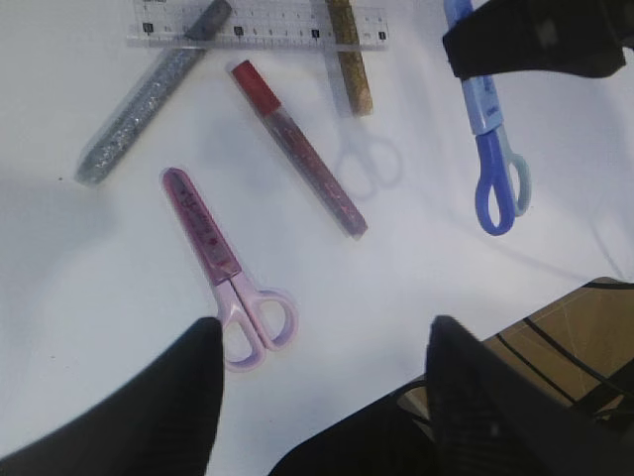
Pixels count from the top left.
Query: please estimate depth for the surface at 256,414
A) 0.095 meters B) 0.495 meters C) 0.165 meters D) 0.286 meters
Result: D) 0.286 meters
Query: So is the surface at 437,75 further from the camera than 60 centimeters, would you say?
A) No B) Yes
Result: A) No
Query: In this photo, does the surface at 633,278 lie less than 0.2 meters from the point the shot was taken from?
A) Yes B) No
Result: B) No
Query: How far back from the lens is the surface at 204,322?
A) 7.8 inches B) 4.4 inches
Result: B) 4.4 inches
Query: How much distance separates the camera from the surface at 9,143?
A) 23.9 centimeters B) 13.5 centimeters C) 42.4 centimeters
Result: A) 23.9 centimeters
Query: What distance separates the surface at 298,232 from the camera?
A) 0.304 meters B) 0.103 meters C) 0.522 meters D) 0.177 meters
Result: A) 0.304 meters
